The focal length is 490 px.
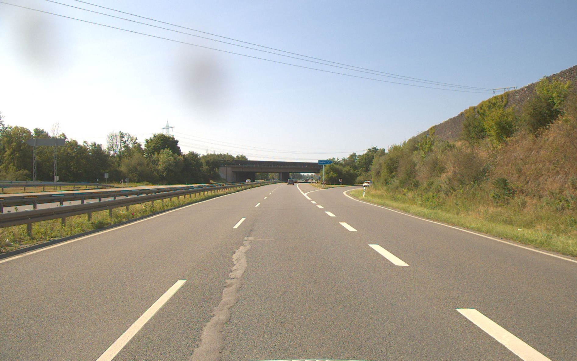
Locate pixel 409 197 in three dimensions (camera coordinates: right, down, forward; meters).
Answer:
(9.01, 1.21, 36.57)

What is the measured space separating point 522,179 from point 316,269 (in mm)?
18170

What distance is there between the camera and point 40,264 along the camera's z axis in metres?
8.71

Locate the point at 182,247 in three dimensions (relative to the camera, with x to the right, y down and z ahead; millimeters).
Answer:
(-2383, 1431, 11072)

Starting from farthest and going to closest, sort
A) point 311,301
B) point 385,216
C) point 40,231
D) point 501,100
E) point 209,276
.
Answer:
point 501,100, point 385,216, point 40,231, point 209,276, point 311,301

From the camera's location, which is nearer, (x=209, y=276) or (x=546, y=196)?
(x=209, y=276)

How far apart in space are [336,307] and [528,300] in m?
2.68

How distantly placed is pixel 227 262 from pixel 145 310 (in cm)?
340

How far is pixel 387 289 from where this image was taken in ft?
23.2

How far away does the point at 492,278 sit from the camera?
8100mm

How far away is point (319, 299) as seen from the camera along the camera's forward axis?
21.0ft

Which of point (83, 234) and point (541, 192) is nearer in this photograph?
point (83, 234)

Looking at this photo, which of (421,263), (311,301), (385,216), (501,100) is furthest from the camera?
(501,100)

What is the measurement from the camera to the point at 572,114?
21406 millimetres

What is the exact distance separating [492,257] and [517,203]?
12318mm

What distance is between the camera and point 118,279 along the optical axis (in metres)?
7.38

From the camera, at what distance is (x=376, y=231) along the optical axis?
15288 millimetres

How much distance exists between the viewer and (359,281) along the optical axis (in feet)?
24.8

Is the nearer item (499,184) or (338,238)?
(338,238)

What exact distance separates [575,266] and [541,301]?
12.5ft

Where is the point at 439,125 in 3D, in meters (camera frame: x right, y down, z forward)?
(15.45, -5.37, 50.21)

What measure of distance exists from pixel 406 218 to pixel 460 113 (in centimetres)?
2379

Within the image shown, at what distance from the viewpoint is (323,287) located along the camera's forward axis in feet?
23.2
